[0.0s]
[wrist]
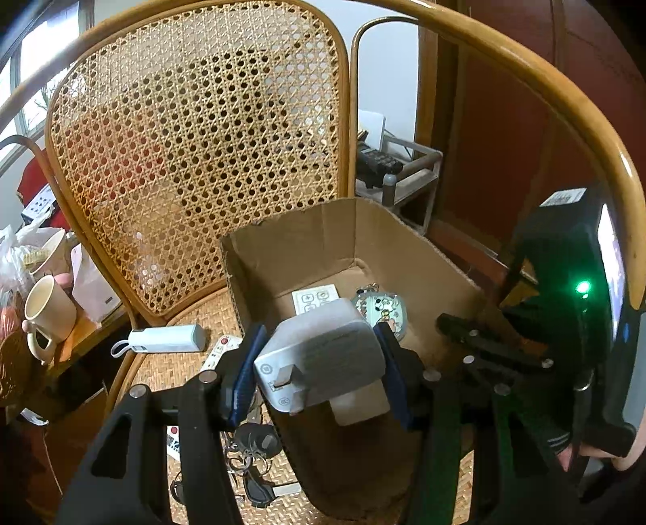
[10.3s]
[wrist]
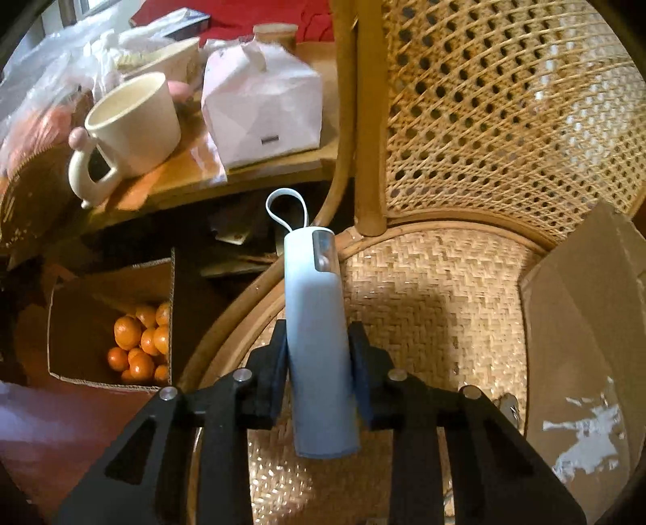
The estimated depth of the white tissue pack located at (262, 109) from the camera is 16.5 centimeters.
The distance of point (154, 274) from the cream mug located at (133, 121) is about 24.3 centimeters.
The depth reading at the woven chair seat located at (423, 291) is 16.3 centimeters.
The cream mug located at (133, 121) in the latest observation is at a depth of 15.4 centimeters.
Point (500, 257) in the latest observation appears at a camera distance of 18.1 centimeters.
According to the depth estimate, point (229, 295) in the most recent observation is 48.1 centimeters from the camera.
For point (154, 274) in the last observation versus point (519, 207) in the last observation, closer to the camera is point (519, 207) in the last observation.
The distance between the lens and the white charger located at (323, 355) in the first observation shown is 8.9 centimeters.
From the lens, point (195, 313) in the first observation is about 30.8 centimeters away.
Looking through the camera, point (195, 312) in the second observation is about 34.3 centimeters away.
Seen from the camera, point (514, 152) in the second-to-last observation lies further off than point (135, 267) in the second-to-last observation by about 40.9 centimeters.
